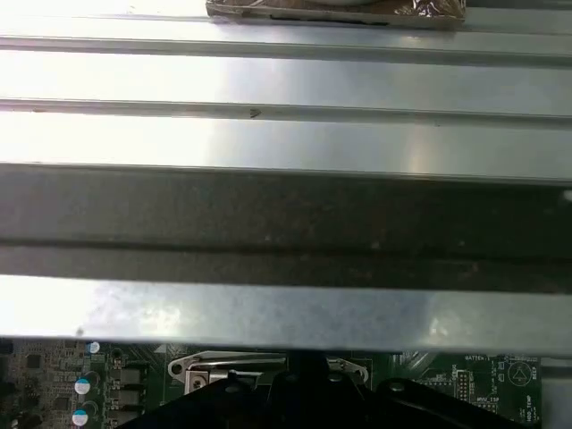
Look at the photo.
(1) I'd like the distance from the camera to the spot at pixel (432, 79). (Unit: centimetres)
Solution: 22.2 centimetres, roughly.
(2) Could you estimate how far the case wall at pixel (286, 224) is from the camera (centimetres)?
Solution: 3.6 centimetres or so.
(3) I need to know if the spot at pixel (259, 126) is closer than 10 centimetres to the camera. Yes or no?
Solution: No
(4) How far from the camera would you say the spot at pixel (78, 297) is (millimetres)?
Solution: I'd estimate 38 millimetres.
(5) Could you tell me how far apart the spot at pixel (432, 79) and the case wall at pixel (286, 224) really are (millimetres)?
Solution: About 226 millimetres.
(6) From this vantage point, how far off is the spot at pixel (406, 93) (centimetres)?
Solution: Estimated at 22.1 centimetres.
